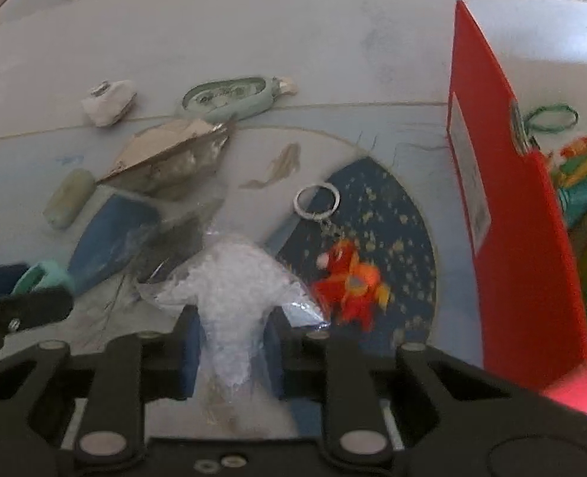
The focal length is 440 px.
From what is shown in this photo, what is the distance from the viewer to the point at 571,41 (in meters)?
0.218

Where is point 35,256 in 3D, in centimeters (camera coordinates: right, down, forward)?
(-19.4, 1.6, 29.4)

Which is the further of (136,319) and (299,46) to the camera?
(299,46)

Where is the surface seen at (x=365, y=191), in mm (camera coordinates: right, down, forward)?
(47, -30, 282)

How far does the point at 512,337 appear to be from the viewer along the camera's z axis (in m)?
0.173

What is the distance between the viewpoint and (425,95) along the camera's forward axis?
321 mm

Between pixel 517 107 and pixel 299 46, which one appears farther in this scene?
pixel 299 46

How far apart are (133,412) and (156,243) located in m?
0.230

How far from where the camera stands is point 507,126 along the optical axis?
0.562ft

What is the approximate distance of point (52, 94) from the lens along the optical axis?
40.8 cm

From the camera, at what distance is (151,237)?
0.287 m

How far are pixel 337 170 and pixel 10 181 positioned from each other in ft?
0.961

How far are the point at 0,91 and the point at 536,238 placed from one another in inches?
22.49

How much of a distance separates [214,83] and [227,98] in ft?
0.083

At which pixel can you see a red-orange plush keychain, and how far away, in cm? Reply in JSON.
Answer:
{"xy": [348, 283], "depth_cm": 23.4}

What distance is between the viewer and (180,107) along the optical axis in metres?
0.331

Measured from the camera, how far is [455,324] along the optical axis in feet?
0.747

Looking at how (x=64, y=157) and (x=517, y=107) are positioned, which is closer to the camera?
(x=517, y=107)
